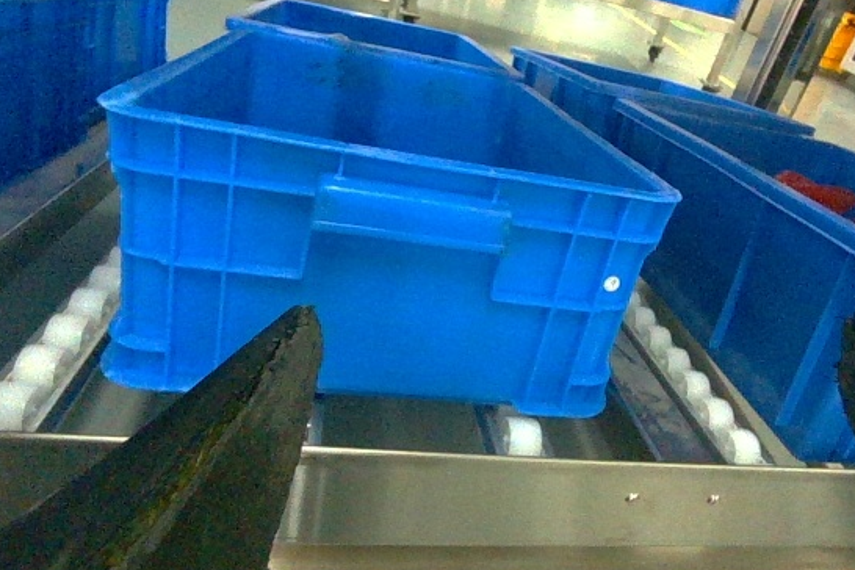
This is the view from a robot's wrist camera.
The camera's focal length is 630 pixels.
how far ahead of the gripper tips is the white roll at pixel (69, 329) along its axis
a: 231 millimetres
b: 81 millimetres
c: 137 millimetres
a: 231 millimetres
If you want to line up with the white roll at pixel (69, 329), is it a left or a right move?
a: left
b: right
a: left
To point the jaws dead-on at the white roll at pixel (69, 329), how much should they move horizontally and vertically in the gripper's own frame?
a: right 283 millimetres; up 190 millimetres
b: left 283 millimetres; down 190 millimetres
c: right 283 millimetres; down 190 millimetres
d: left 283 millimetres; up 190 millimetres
b: left 283 millimetres; down 190 millimetres
